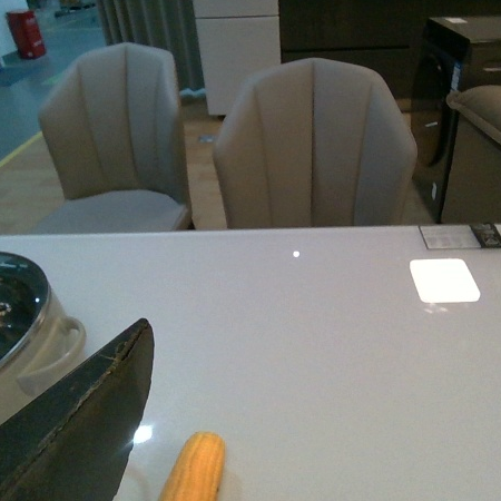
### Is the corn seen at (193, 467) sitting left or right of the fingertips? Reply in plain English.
Relative to the gripper, the corn seen at (193, 467) is on the left.

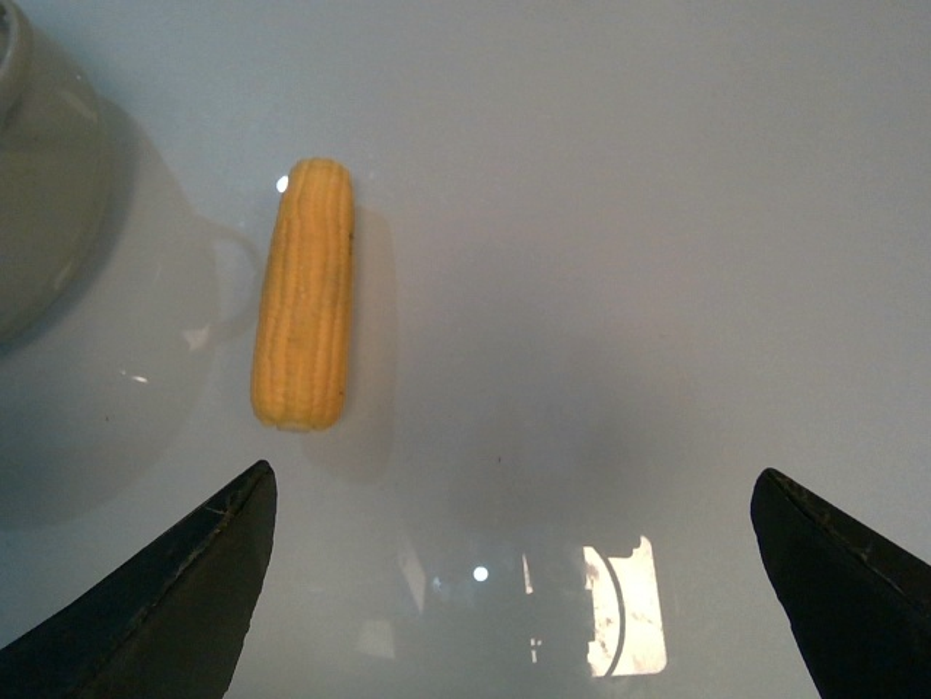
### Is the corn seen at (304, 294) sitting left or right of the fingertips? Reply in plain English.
Relative to the gripper, the corn seen at (304, 294) is on the left.

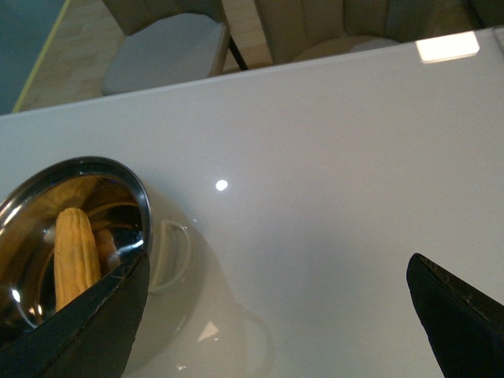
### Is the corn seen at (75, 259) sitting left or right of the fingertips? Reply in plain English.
Relative to the gripper, the corn seen at (75, 259) is on the left.

